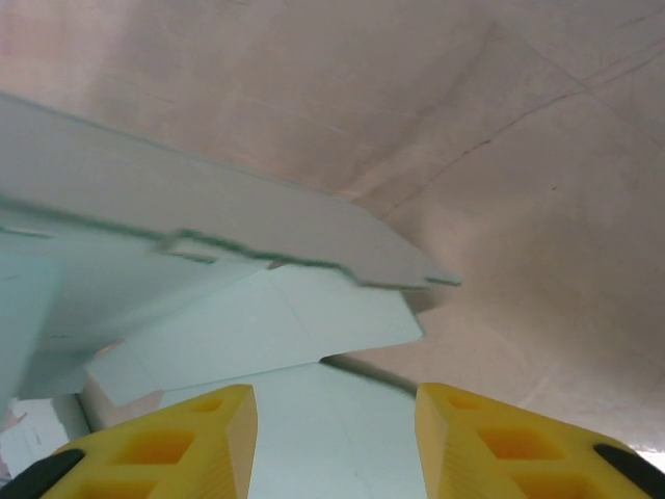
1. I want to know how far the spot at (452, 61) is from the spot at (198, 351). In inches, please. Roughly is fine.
They're about 7 inches apart.
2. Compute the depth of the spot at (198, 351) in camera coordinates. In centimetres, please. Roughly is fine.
Its depth is about 20 centimetres.
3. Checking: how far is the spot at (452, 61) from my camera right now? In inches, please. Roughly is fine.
4 inches or so.
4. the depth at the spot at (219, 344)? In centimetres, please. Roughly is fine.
Maybe 19 centimetres.
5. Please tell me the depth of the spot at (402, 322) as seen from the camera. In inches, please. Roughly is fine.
The depth is 5 inches.
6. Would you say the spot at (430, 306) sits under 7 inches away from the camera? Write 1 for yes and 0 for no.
1
